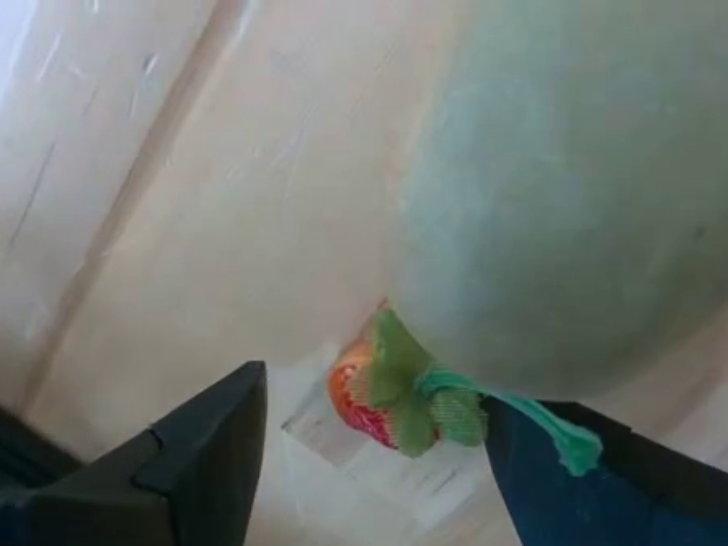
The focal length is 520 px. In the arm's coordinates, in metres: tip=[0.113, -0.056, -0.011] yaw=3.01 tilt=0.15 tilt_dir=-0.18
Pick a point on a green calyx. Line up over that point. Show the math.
Green calyx: at (374, 395)
Where the gripper would land: (374, 385)
Offset right in the picture ≈ 0.001 m
Offset up in the picture ≈ 0.002 m
Picture right, in the arm's axes = (cos(yaw), sin(yaw)) = (cos(3.01), sin(3.01)) = (-0.991, 0.131)
Picture up, in the arm's axes = (-sin(yaw), cos(yaw)) = (-0.131, -0.991)
Move = offset right · picture right + offset up · picture up = 0.001 · (-0.991, 0.131) + 0.002 · (-0.131, -0.991) = (-0.001, -0.002) m
New position = tip + move = (0.113, -0.056) + (-0.001, -0.002) = (0.112, -0.058) m
Distance to move = √((-0.001)² + (-0.002)²) = 0.002 m
Already lined up (within 0.02 m)? 0.002 < 0.02, so yes
